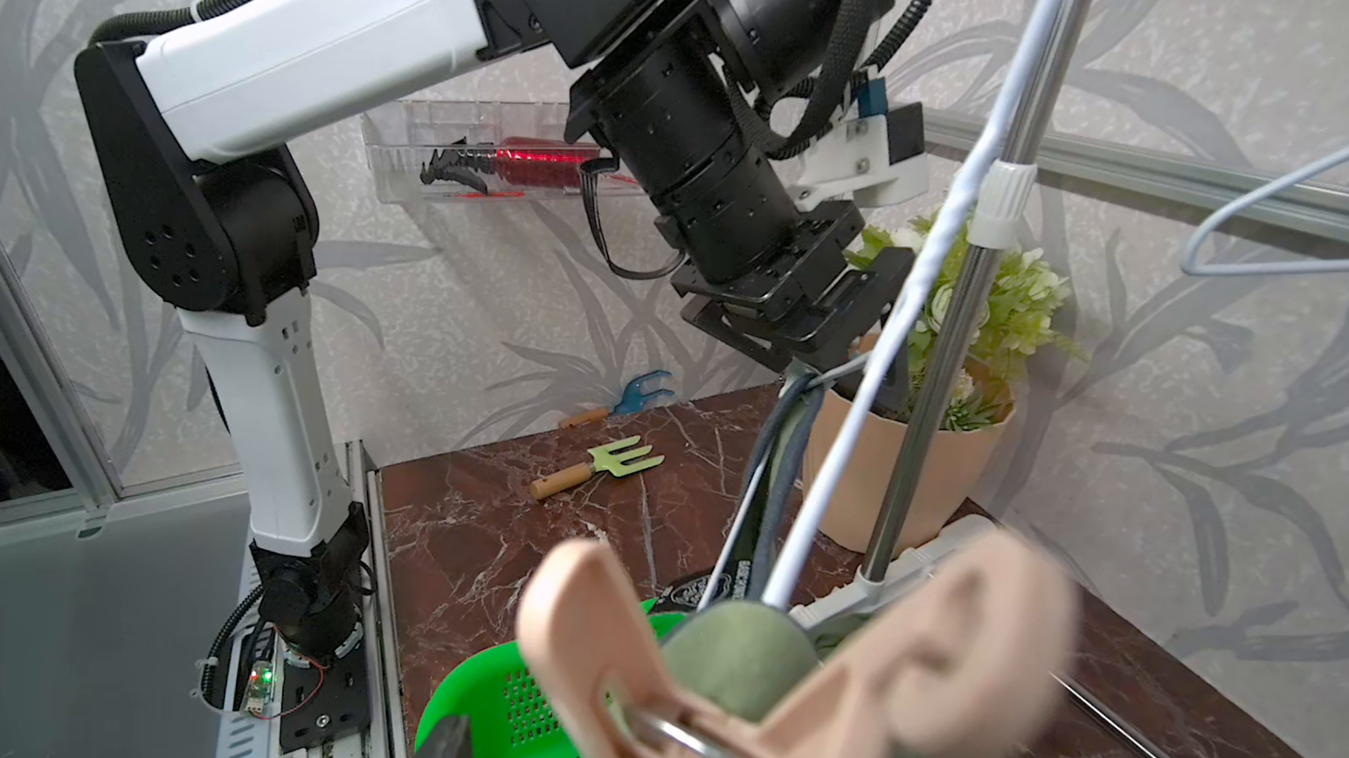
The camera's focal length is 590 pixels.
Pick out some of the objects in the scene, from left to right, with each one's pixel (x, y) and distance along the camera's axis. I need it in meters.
- clear plastic wall shelf: [418, 150], 0.671 m
- green garden fork: [618, 458], 0.793 m
- green potted plant: [1016, 320], 0.554 m

